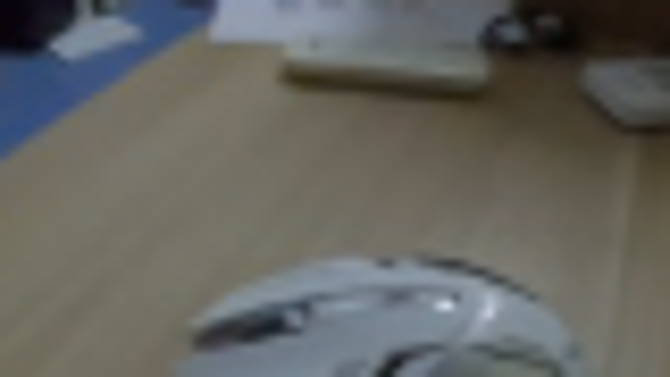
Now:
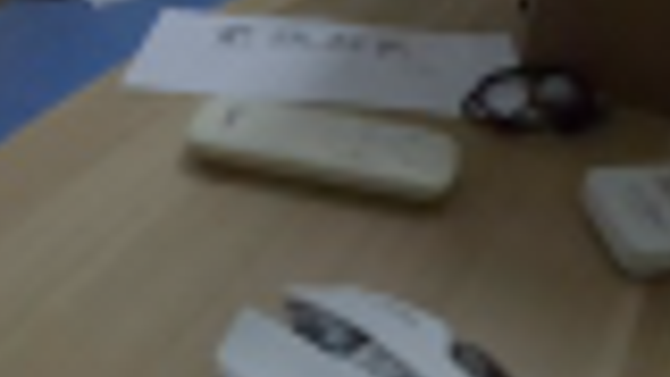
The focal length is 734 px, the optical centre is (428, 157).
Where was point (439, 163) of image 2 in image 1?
[476, 66]
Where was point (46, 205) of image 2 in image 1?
[179, 112]
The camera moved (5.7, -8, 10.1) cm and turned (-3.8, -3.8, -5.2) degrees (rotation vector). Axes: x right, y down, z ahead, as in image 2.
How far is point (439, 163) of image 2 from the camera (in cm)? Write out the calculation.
Match in image 1: (476, 66)
Lens distortion: small
With the camera's turn undone = (476, 66) rotated by (3.8, 3.8, 5.2) degrees = (536, 22)
Shift in y = 22 - 163 = -141 px
Pixels from centre = 22 - 157 = -135 px
Depth = (focal length · move down - pixels from centre · move ahead) / shift = (734 · (-8) - (-135) · 10.1) / (-141) = (-5872 - (-1363.5)) / (-141) = -4508.5 / (-141) = 32.0 cm
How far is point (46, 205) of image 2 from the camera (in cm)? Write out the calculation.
Match in image 1: (179, 112)
Lens distortion: too large to triangulate
Depth by eye ≈ 27.9 cm
